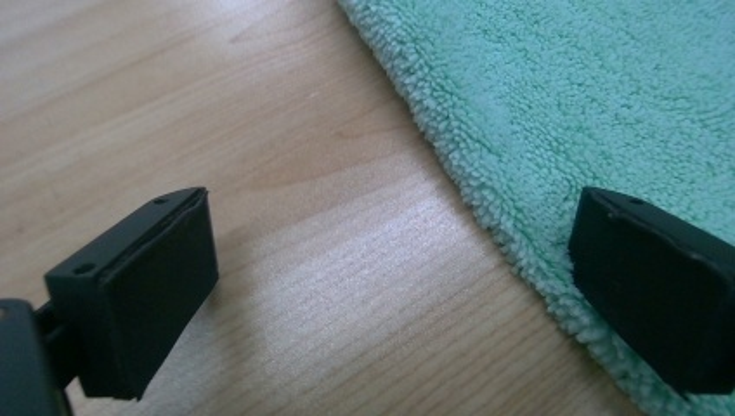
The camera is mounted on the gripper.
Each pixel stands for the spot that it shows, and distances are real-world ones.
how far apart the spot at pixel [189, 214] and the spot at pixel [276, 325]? 3.6 cm.
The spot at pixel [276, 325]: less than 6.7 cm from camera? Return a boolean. False
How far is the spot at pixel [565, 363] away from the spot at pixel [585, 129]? 6.2 cm.
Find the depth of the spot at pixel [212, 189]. 10.8 cm.
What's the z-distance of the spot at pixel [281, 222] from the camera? 10.4 cm.
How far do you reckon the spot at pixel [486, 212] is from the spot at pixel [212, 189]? 7.6 cm.
